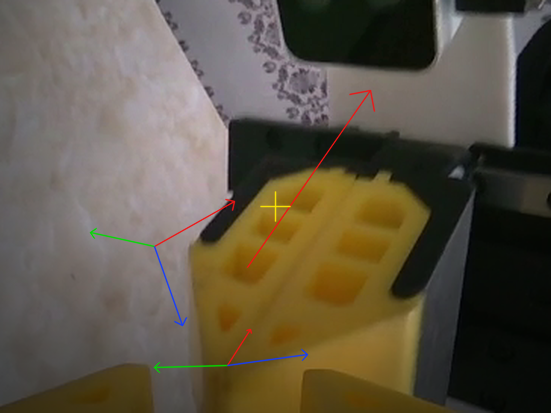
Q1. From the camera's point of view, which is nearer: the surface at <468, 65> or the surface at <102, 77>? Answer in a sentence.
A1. The closer one is the surface at <468, 65>.

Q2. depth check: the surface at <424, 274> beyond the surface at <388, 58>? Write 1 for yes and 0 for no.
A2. 0

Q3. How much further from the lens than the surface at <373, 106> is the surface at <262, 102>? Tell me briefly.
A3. Roughly 49.5 cm.

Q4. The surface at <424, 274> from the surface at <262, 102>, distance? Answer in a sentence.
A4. The distance is about 56.4 cm.

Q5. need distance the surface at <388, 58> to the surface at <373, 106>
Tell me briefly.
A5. Straight line: 2.1 cm.

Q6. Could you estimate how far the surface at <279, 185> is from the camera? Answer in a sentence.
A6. Its depth is about 14.2 cm.

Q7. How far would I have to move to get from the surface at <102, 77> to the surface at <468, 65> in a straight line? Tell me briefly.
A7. Around 33.0 cm.

